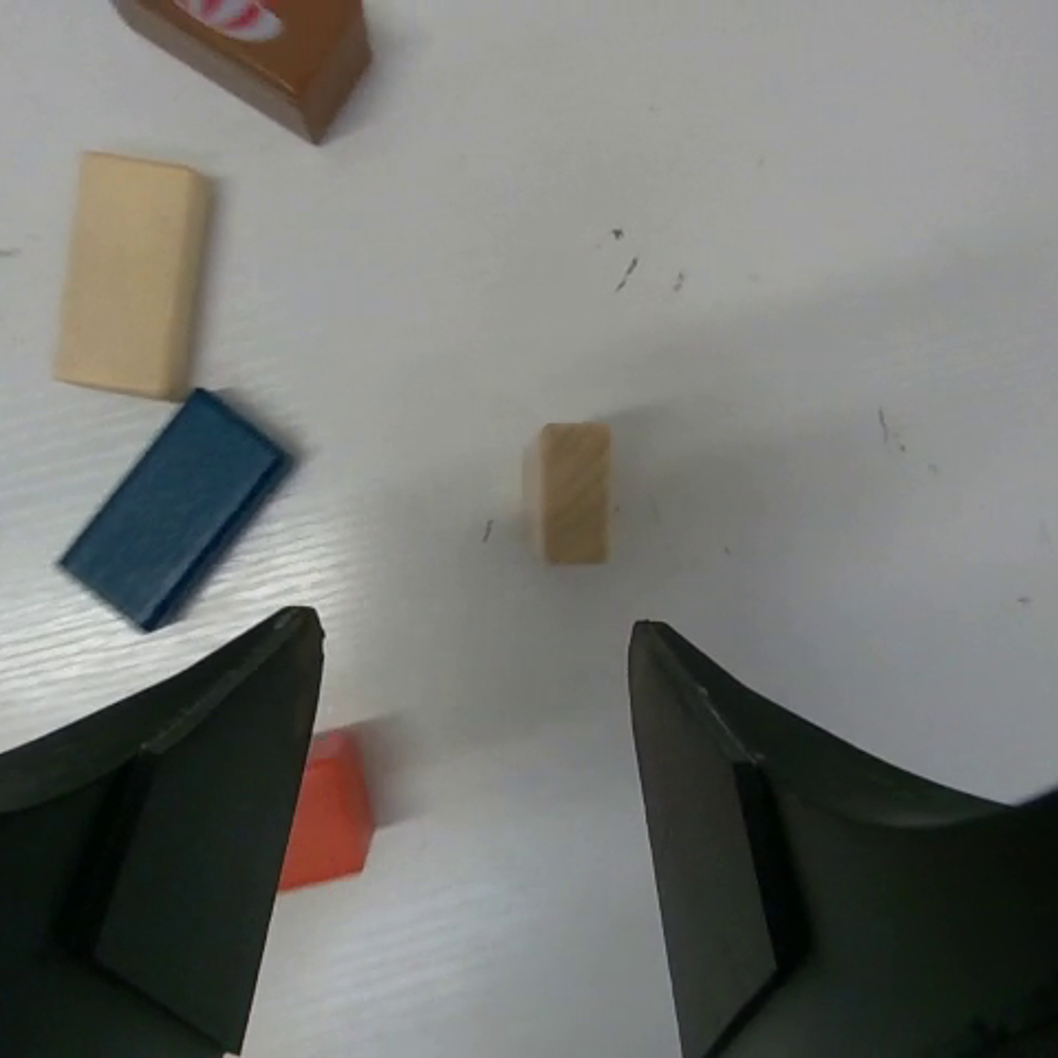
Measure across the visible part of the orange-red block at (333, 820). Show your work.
True size ~ 3.9 cm
Endpoints: (321, 879), (352, 735)
Apparent size = sqrt((352 - 321)**2 + (879 - 735)**2) = 147 px
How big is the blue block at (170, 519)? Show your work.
True size ~ 5.8 cm
Endpoints: (107, 601), (247, 422)
Apparent size = sqrt((247 - 107)**2 + (601 - 422)**2) = 227 px
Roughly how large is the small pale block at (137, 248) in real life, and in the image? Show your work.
True size ~ 5.9 cm
Endpoints: (119, 391), (149, 161)
Apparent size = sqrt((149 - 119)**2 + (391 - 161)**2) = 232 px
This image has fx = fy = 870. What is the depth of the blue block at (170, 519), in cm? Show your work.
Distance from the camera = focal length * true size / apparent size = 870 * 5.8 / 227 = 22.2 cm
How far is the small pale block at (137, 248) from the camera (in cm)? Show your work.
Distance from the camera = focal length * true size / apparent size = 870 * 5.9 / 232 = 22.1 cm
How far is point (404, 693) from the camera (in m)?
0.239
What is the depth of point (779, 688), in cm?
24.4
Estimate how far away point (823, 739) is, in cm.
9.2
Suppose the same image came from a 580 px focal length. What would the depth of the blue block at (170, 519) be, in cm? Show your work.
Distance from the camera = focal length * true size / apparent size = 580 * 5.8 / 227 = 14.8 cm
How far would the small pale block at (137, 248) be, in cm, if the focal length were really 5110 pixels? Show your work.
Distance from the camera = focal length * true size / apparent size = 5110 * 5.9 / 232 = 130.0 cm
